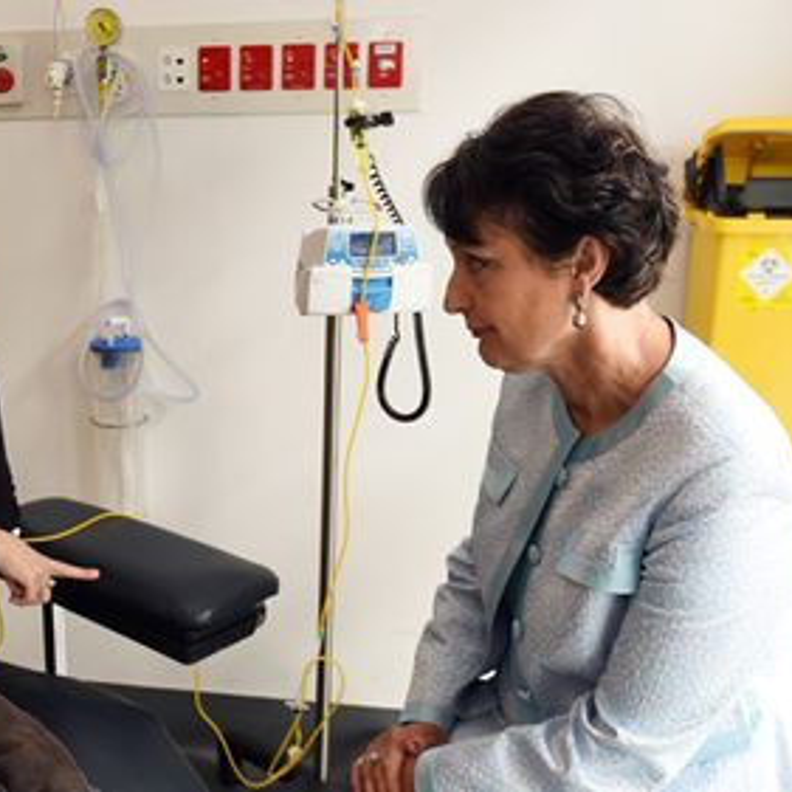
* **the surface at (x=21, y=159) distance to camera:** 2.78 m
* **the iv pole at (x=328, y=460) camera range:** 2.49 m
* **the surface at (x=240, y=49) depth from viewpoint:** 2.63 m
